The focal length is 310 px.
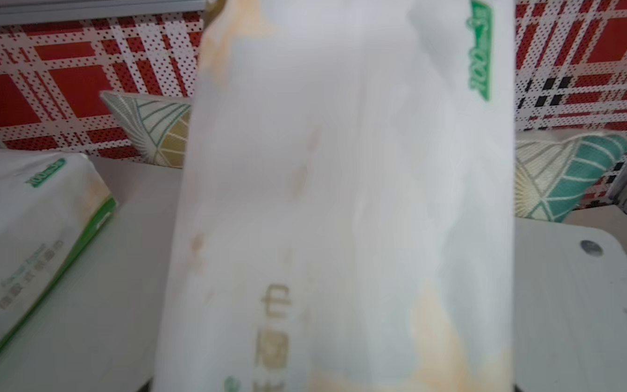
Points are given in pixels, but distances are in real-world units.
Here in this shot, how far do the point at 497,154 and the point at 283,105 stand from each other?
45 mm

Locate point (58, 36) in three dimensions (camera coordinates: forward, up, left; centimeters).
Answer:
(40.0, 18.8, 32.0)

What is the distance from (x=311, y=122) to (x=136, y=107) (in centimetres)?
28.1

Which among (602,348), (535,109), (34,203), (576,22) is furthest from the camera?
(535,109)

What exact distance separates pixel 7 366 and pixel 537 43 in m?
0.69

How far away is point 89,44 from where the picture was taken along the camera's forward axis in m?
0.41

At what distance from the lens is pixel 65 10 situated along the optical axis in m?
0.36

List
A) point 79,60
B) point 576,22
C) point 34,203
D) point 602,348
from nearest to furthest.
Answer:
point 602,348, point 34,203, point 79,60, point 576,22

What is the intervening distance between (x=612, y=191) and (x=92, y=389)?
3.301 ft

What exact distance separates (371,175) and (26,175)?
23.2 centimetres

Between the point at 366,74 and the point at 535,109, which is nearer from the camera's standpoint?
the point at 366,74

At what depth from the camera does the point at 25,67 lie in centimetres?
41.9

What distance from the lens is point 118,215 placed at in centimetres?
25.1

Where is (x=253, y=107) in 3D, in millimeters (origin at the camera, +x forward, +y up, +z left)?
(64, 17, 12)

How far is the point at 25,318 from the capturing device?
0.19 metres

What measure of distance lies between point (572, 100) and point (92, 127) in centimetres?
83.5

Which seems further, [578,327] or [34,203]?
[34,203]

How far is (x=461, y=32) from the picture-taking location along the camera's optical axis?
6.5cm

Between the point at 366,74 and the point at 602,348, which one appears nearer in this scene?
the point at 366,74

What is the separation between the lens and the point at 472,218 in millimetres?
61

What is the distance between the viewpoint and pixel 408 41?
0.214 ft

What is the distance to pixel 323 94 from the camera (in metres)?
0.07

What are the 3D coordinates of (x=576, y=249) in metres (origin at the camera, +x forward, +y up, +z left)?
(0.204, -0.033, -0.176)
